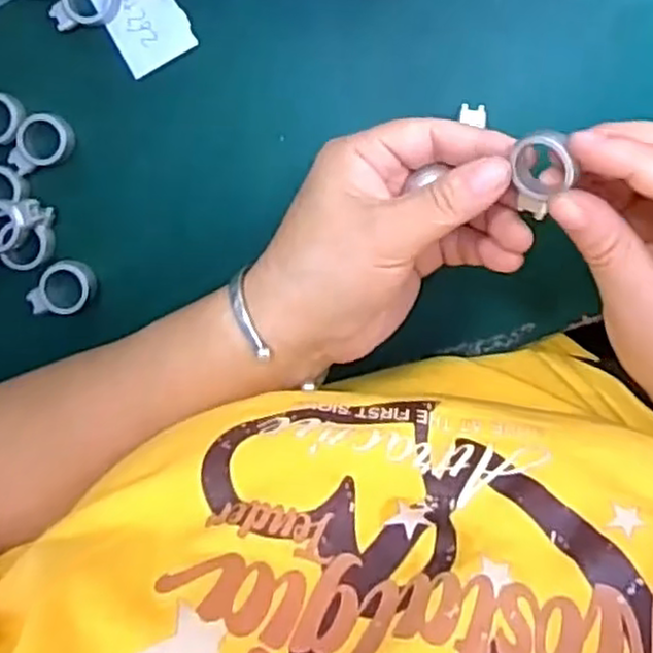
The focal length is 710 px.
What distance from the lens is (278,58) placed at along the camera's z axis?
0.34 metres

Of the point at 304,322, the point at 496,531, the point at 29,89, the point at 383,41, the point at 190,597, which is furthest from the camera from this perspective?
the point at 29,89

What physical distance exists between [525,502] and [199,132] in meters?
0.23

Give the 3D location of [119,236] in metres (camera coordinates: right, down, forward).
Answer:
(-0.105, -0.050, 0.379)

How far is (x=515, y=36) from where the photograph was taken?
31.2cm

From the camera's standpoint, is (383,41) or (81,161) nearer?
(383,41)

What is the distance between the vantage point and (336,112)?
341 millimetres

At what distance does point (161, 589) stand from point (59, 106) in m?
0.24

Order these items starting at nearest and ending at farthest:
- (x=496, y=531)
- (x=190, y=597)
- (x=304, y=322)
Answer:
(x=190, y=597) < (x=496, y=531) < (x=304, y=322)

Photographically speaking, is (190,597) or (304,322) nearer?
(190,597)

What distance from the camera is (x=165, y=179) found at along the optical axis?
366 millimetres

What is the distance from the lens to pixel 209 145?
14.08 inches

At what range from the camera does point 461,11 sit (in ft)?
1.02

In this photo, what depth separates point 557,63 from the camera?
311 millimetres

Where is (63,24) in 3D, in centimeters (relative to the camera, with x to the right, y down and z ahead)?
(-13.1, -15.1, 34.3)

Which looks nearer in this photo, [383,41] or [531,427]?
[531,427]

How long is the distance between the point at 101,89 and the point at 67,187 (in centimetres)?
5.5

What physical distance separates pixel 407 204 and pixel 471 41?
113 mm

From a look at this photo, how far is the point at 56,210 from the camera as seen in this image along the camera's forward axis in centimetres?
37.6

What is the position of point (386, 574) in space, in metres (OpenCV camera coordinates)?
(0.020, 0.071, 0.240)

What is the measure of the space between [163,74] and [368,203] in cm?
15.4

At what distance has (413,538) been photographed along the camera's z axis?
0.25 m

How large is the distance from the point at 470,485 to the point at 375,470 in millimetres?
33
